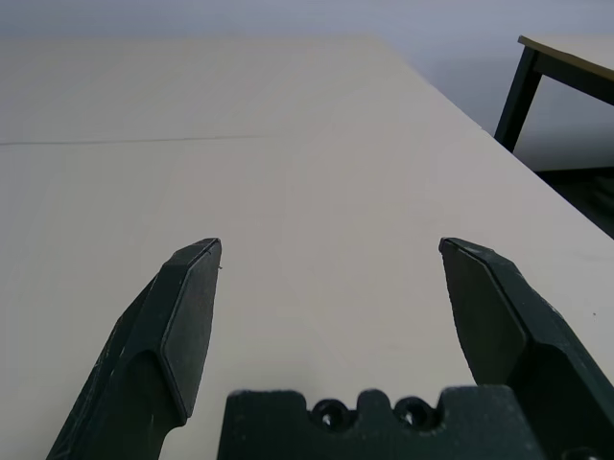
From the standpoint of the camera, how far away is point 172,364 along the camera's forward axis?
8.1cm

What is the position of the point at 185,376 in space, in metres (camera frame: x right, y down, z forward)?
(-0.026, 0.034, 0.088)

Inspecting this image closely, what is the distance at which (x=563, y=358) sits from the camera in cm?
7.3

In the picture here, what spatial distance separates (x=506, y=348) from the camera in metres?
0.084

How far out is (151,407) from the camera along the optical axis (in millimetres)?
79

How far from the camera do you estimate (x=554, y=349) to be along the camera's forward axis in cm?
7.4

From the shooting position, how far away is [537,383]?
79 mm

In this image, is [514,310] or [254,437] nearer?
[254,437]

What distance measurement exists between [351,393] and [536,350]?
0.143 meters

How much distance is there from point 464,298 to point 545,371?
0.103 feet

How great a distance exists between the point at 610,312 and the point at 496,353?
232mm

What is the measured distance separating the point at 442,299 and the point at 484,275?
17.7 cm

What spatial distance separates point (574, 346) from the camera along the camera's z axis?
74 mm

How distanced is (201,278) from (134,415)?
1.53 inches

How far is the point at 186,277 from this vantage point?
9.4cm

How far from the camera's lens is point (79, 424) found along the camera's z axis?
63 mm

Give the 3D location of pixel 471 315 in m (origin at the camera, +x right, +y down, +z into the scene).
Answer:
(0.047, 0.024, 0.102)

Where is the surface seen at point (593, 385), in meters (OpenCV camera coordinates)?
(0.053, 0.028, 0.068)

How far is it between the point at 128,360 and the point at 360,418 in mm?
45
